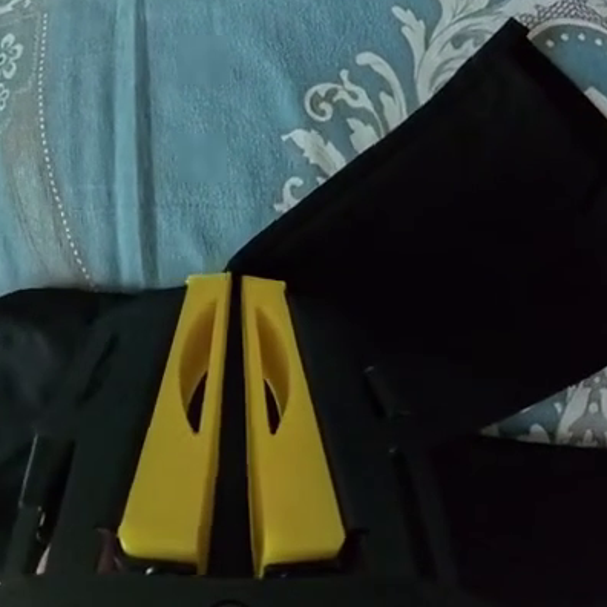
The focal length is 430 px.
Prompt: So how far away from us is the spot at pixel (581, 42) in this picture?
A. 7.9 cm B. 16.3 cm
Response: B.

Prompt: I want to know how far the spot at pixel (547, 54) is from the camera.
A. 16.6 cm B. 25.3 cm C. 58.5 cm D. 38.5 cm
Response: A.

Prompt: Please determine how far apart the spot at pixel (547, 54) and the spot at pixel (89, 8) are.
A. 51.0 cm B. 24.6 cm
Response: B.

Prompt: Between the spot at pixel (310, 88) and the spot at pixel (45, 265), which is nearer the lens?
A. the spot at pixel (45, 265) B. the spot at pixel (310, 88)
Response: B.

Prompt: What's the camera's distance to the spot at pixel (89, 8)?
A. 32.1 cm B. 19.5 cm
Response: B.

